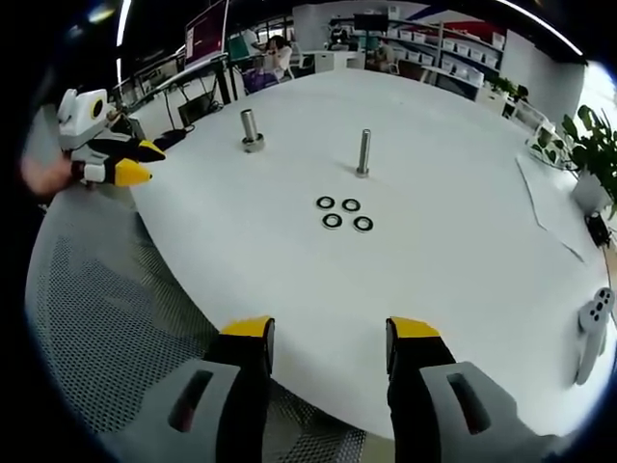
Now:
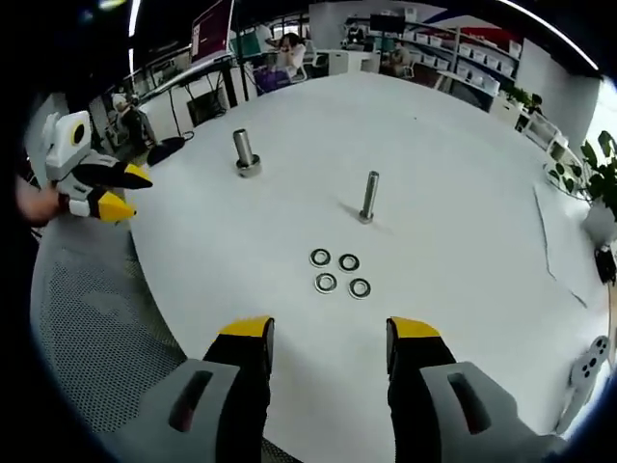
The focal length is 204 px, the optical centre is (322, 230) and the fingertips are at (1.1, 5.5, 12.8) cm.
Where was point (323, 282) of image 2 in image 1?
[329, 220]
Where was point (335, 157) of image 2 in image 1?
[330, 132]
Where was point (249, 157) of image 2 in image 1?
[254, 134]
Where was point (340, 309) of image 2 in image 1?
[345, 245]
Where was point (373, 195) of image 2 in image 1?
[367, 150]
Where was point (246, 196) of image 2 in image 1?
[252, 166]
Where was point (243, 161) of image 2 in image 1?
[248, 137]
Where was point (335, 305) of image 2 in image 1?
[341, 240]
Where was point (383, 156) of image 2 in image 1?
[373, 131]
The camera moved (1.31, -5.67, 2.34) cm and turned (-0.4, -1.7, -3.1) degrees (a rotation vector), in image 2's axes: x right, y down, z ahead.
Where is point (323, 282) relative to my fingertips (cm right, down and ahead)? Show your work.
Same point in image 1: (329, 220)
Lens distortion: small
Corrected for the turn = (329, 220) rotated by (0.4, 1.7, 3.1) degrees = (336, 219)
Parallax in y = 219 − 282 = -63 px
Pixels from centre = 219 − 230 = -11 px
Depth = (focal length × move down − pixels from centre × move ahead) ÷ parallax = (204 × (-5.67) − (-11) × 2.34) ÷ (-63) = (-1156.68 − (-25.74)) ÷ (-63) = -1130.94 ÷ (-63) = 18.0 cm
Right of the camera = (x − centre x) × depth ÷ focal length = (323 − 322) × 18.0 ÷ 204 = 0.1 cm
Down from the camera = (y − centre y) × depth ÷ focal length = (282 − 230) × 18.0 ÷ 204 = 4.6 cm
From the fingertips = (right, down, depth) − fingertips = (0.1, 4.6, 18.0) − (1.1, 5.5, 12.8) = (-1.0, -0.9, 5.2) cm
Would closing now pinch that exact spot? no
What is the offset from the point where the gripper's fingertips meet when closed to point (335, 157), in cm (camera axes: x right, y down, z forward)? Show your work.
Same point in image 1: (330, 132)
Lens distortion: too large to triangulate
Estimated depth ≈ 29.4 cm
Right of the camera ≈ 1.9 cm
Down from the camera ≈ -11.0 cm
From the fingertips = (right, down, depth) − fingertips = (1.9, -11.0, 29.4) − (1.1, 5.5, 12.8) = (0.8, -16.5, 16.6) cm
Would closing now pinch that exact spot? no
